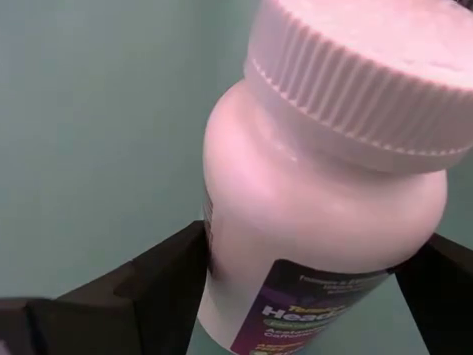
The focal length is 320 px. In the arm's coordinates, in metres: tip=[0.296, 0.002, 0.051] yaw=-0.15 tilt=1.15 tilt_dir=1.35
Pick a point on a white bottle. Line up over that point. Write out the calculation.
White bottle: pixel (325, 195)
Where the gripper would land: (297, 231)
Gap right in the image ~ -0.007 m (measured parallel to the ground, though from here the point appears right of the landing spot)
Gap up in the image ~ -0.023 m (measured parallel to the ground, though from here the point appears above the landing spot)
Image right, in the arm's axes = (cos(yaw), sin(yaw)) = (cos(-0.15), sin(-0.15)) = (0.989, -0.149)
Image up, in the arm's axes = (-sin(yaw), cos(yaw)) = (0.149, 0.989)
Move = gap right * image right + gap up * image up = -0.007 * (0.989, -0.149) + (-0.023) * (0.149, 0.989) = (-0.010, -0.022) m
Goal = tip + move = (0.296, 0.002) + (-0.010, -0.022) = (0.286, -0.020) m
Length of the move = sqrt((-0.010)**2 + (-0.022)**2) = 0.024 m
Lined up before the move (within 0.02 m)? 0.024 >= 0.02, so no
